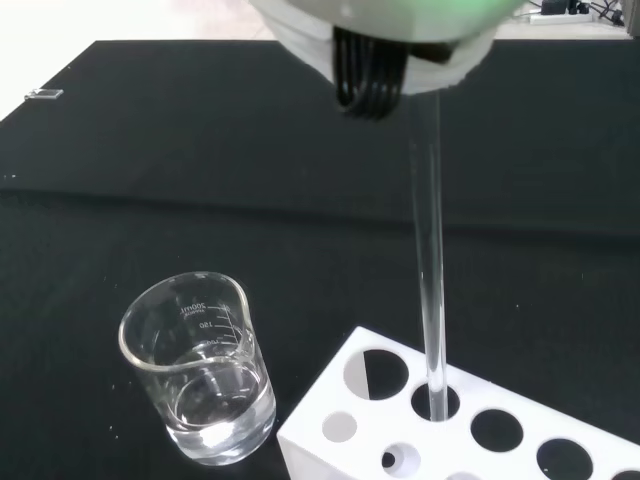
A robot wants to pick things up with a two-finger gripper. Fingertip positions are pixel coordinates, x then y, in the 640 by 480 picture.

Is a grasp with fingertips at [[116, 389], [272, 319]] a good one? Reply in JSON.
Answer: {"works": true}

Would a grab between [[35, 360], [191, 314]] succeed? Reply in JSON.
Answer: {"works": false, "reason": "finger_hits_object"}

